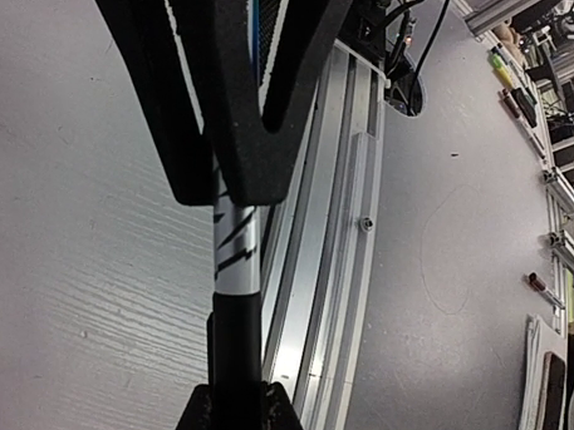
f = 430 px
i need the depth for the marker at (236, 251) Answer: 9.1 centimeters.
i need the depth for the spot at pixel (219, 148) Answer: 8.1 centimeters.
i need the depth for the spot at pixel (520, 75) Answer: 80.5 centimeters.
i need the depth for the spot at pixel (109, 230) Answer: 23.1 centimeters.
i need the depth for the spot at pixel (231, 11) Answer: 7.0 centimeters.
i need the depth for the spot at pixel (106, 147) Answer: 24.1 centimeters.
